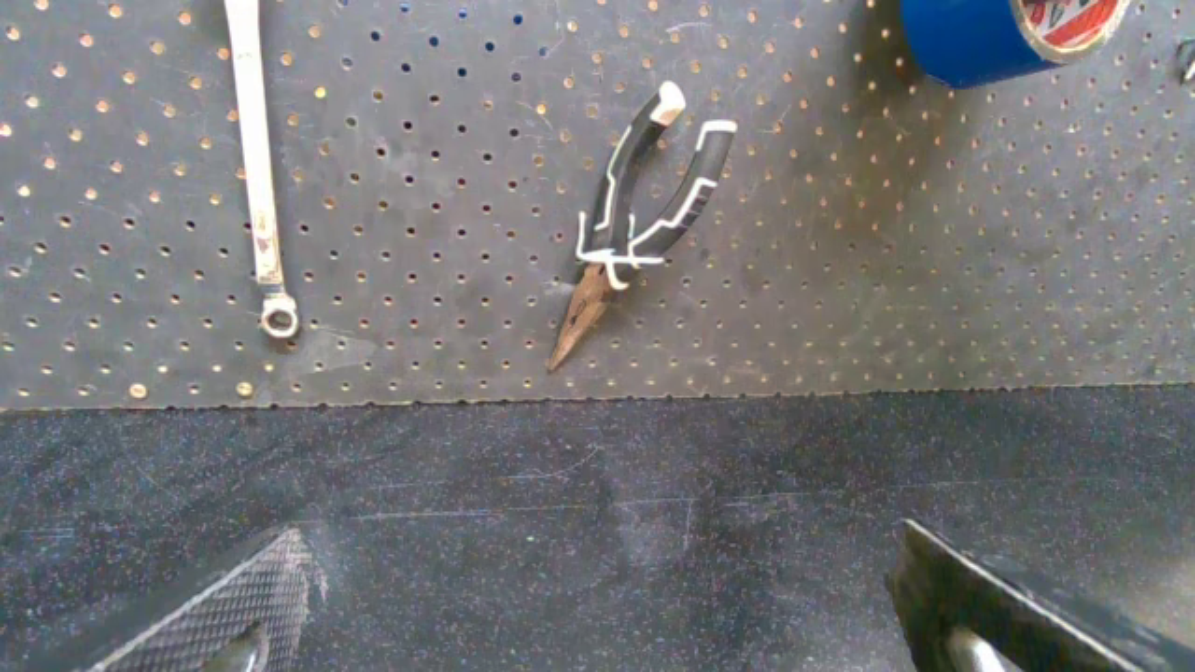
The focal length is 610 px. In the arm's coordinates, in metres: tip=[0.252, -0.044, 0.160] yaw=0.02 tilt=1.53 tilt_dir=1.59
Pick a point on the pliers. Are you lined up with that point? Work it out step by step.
Pliers: at (632, 245)
Spot straight below the gripper: below the image
Gap right in the image ≈ 0.013 m
Gap up in the image ≈ 0.228 m
Image right, in the arm's axes = (cos(yaw), sin(yaw)) = (cos(0.02), sin(0.02)) = (1.000, 0.020)
Image up, in the arm's axes = (-sin(yaw), cos(yaw)) = (-0.020, 1.000)
Move = gap right · image right + gap up · image up = 0.013 · (1.000, 0.020) + 0.228 · (-0.020, 1.000) = (0.008, 0.228) m
Goal = tip + move = (0.252, -0.044) + (0.008, 0.228) = (0.260, 0.184) m
Distance to move = √(0.008² + 0.228²) = 0.228 m
Lined up (within 0.02 m)? 0.228 ≥ 0.02, so no
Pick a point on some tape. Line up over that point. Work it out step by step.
Tape: at (981, 40)
Spot straight below the gripper: below the image
Gap right in the image ≈ 0.158 m
Gap up in the image ≈ 0.255 m
Image right, in the arm's axes = (cos(yaw), sin(yaw)) = (cos(0.02), sin(0.02)) = (1.000, 0.020)
Image up, in the arm's axes = (-sin(yaw), cos(yaw)) = (-0.020, 1.000)
Move = gap right · image right + gap up · image up = 0.158 · (1.000, 0.020) + 0.255 · (-0.020, 1.000) = (0.153, 0.258) m
Goal = tip + move = (0.252, -0.044) + (0.153, 0.258) = (0.405, 0.214) m
Distance to move = √(0.153² + 0.258²) = 0.300 m
Lined up before moving (within 0.02 m)? 0.300 ≥ 0.02, so no
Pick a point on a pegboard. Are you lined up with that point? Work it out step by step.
Pegboard: at (940, 243)
Spot straight below the gripper: below the image
Gap right in the image ≈ 0.209 m
Gap up in the image ≈ 0.306 m
Image right, in the arm's axes = (cos(yaw), sin(yaw)) = (cos(0.02), sin(0.02)) = (1.000, 0.020)
Image up, in the arm's axes = (-sin(yaw), cos(yaw)) = (-0.020, 1.000)
Move = gap right · image right + gap up · image up = 0.209 · (1.000, 0.020) + 0.306 · (-0.020, 1.000) = (0.203, 0.310) m
Goal = tip + move = (0.252, -0.044) + (0.203, 0.310) = (0.455, 0.266) m
Distance to move = √(0.203² + 0.310²) = 0.371 m
Lined up (within 0.02 m)? 0.371 ≥ 0.02, so no
